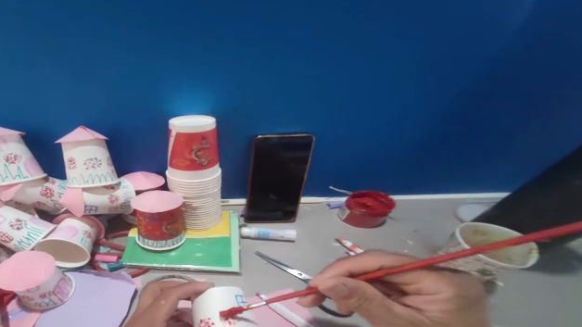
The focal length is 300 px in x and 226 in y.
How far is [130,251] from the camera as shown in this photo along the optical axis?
33.9 cm

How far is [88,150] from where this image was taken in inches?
12.29

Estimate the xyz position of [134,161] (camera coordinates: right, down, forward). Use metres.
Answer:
(-0.213, -0.016, 0.401)

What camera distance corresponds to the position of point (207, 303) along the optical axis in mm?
228

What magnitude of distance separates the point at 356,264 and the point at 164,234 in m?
0.236

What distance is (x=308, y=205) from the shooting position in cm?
51.8

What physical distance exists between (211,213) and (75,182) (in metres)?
0.190

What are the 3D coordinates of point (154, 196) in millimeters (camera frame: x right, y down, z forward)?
(-158, 43, 339)

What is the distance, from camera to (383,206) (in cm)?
50.2

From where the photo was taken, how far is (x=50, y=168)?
1.119ft

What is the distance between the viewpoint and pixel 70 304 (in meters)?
0.252

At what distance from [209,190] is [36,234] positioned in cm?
23.0

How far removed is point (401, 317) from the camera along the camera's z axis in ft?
0.595

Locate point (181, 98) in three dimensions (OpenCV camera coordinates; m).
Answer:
(-0.148, -0.122, 0.435)

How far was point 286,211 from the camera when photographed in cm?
51.2

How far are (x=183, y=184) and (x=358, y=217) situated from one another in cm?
26.7
